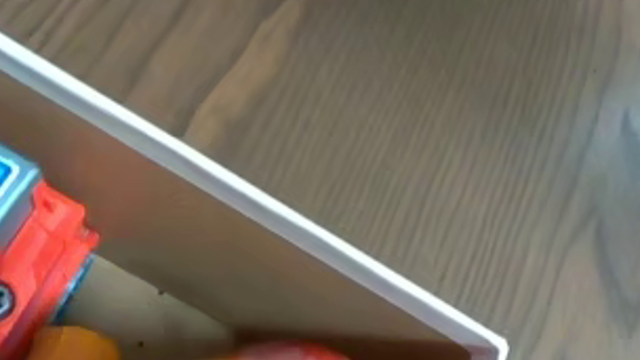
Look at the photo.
Query: What's the depth of the spot at (460,43) in this frame (inches)? Leave out the unit.
Result: 14.4
Query: Which lies at the greater depth: the spot at (55,321) or the spot at (380,85)?
Result: spot at (380,85)
Query: Okay, how far behind the spot at (171,22) does the spot at (634,205) sit (inches)? Leave out the unit.
Result: 3.2
Query: What distance is there between the spot at (634,205) and the spot at (55,321) (inches)? Leave out the unit.
Result: 12.0
Query: From where the camera sits, does the spot at (540,89) lie nearer than the spot at (354,232)? Write 1 for yes and 0 for no.
Result: 0
Query: Length of the straight line joining the spot at (380,85) and the spot at (540,89) (inches)? Leave out the unit.
Result: 4.0
